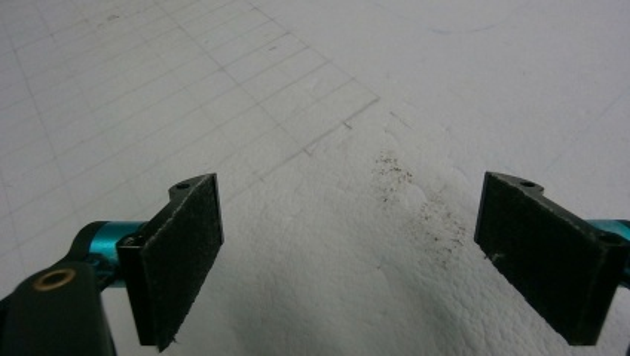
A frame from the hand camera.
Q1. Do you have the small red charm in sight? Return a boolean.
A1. False

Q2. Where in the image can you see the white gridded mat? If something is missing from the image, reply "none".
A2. 245,95

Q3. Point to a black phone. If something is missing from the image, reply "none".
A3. none

